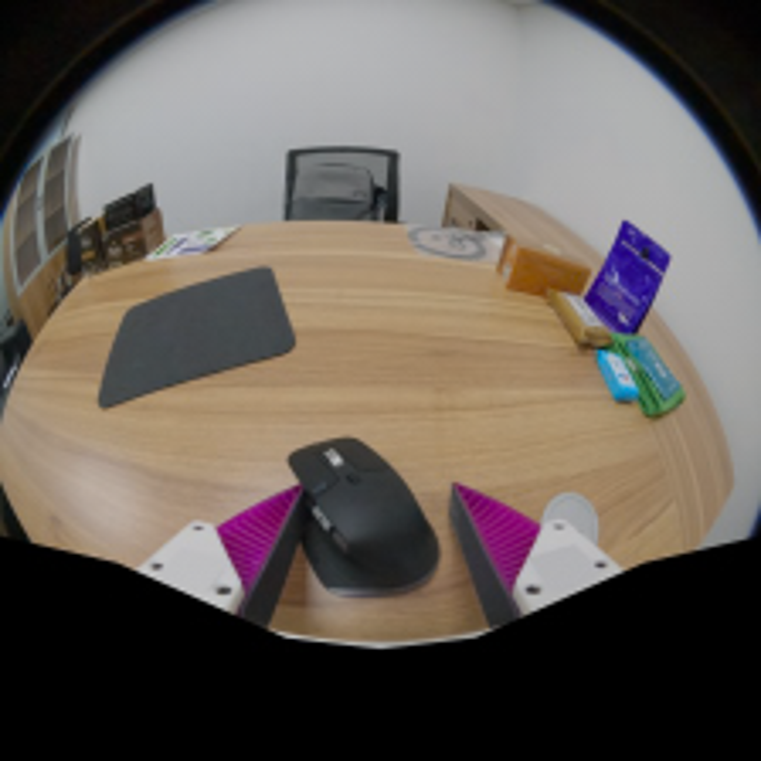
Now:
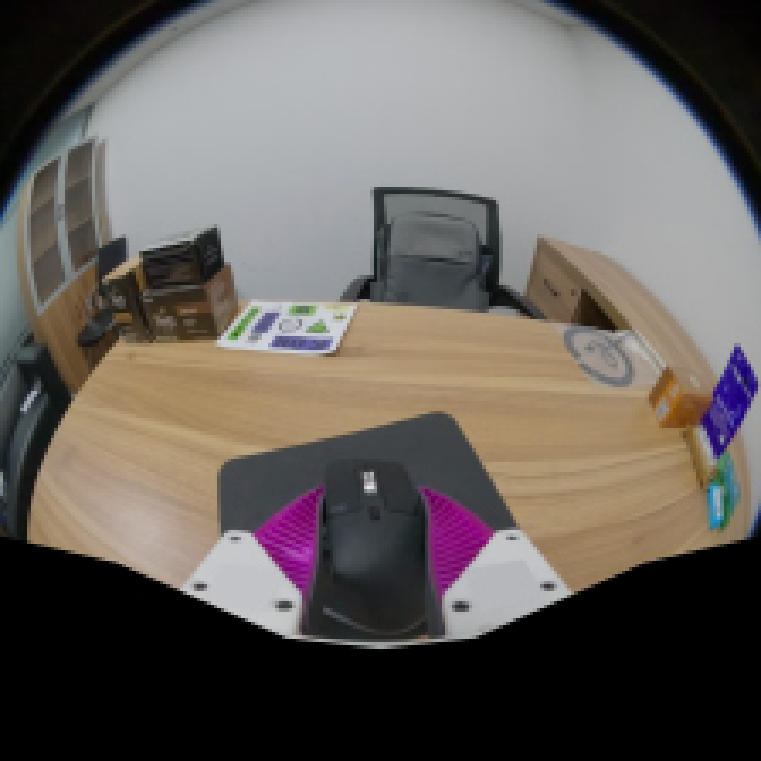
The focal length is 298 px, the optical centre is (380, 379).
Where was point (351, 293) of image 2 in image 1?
hidden
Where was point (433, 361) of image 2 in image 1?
[278, 245]
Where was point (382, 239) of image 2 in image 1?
[289, 188]
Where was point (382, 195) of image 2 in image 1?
[295, 155]
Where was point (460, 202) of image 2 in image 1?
[363, 154]
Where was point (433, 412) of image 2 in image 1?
[259, 266]
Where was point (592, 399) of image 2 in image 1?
[415, 261]
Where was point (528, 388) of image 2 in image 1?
[348, 254]
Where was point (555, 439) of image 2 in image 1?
[355, 278]
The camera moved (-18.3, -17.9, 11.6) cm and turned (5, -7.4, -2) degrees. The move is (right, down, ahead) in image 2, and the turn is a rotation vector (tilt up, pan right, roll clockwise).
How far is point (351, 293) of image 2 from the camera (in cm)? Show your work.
Same point in image 1: hidden, so can't triangulate
Depth: about 80.8 cm
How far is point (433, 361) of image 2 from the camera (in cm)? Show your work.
Same point in image 1: (278, 245)
Lens distortion: too large to triangulate
Depth: about 39.9 cm
